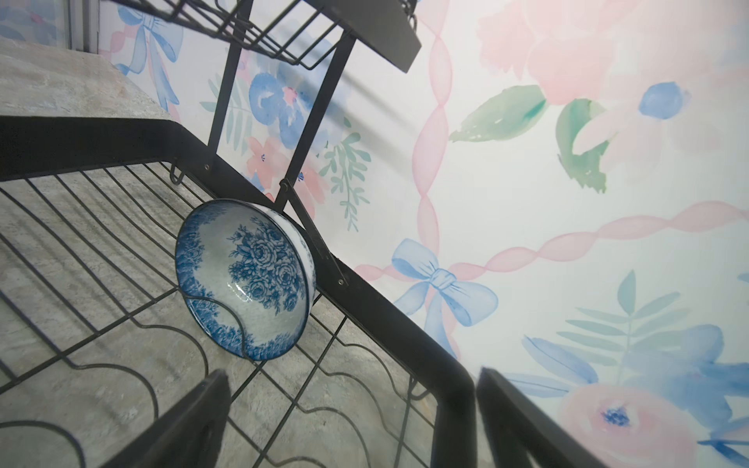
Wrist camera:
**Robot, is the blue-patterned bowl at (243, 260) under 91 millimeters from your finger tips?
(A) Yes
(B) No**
(B) No

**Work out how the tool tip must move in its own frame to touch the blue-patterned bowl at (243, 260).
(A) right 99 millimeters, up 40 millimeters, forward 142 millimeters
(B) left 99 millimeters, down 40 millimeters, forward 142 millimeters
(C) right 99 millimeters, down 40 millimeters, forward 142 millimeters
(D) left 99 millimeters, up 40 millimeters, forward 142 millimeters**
(B) left 99 millimeters, down 40 millimeters, forward 142 millimeters

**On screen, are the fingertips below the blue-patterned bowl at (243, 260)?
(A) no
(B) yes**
(B) yes

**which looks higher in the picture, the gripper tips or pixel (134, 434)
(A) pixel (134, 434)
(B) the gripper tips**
(B) the gripper tips

